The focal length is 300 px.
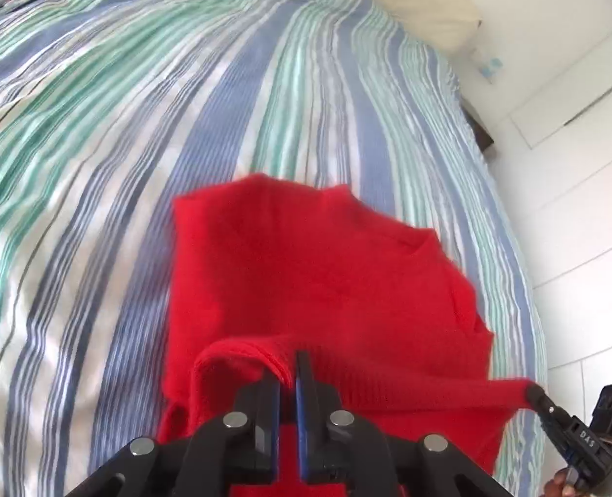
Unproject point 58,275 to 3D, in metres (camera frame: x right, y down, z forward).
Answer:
(-0.161, 0.013, 0.149)

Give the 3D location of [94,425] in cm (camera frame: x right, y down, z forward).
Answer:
(-12.5, 10.3, 12.3)

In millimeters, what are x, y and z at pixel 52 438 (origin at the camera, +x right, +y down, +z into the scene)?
(-148, 107, 102)

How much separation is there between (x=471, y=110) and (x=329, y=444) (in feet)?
6.203

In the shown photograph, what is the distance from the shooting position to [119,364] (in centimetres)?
15.0

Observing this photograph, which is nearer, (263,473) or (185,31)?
(263,473)

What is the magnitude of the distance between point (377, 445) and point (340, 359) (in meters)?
0.075

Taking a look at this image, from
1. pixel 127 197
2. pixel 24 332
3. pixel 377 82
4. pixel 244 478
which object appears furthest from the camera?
pixel 377 82

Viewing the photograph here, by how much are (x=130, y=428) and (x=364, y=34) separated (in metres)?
1.243

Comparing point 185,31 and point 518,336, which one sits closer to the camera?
point 185,31

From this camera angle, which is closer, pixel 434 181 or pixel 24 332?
pixel 24 332

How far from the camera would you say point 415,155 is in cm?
48.7

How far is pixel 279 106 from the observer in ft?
1.166

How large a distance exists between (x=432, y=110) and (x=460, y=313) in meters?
0.693

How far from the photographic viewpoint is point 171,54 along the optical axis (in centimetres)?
31.3

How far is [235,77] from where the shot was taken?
34.5 centimetres

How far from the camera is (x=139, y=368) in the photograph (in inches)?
6.18

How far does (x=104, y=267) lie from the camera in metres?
0.172

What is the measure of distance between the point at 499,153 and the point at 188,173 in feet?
6.640

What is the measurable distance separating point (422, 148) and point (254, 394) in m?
0.574

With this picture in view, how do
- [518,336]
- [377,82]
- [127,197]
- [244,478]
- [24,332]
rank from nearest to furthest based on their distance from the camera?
[244,478]
[24,332]
[127,197]
[518,336]
[377,82]

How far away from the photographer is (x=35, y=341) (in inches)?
4.82

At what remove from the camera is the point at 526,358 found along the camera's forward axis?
43.5 centimetres
